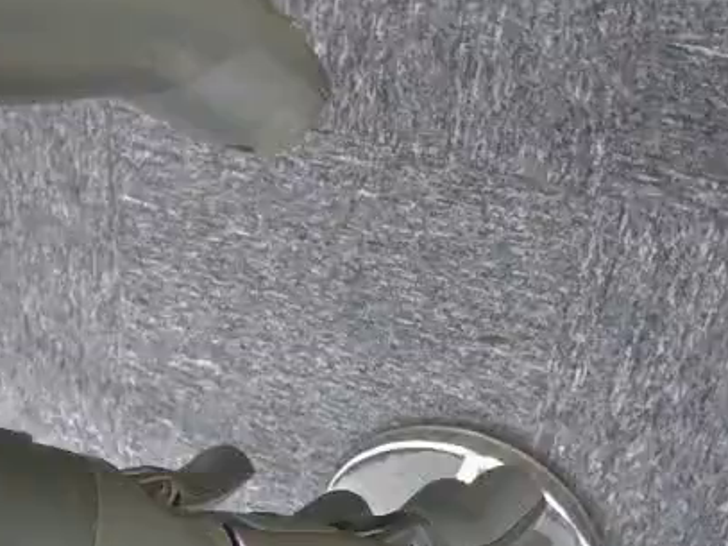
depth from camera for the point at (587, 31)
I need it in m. 0.645
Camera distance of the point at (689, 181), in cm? 65.4
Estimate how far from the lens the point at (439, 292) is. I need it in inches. 30.7
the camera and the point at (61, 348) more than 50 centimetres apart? yes
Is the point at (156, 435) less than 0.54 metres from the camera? no
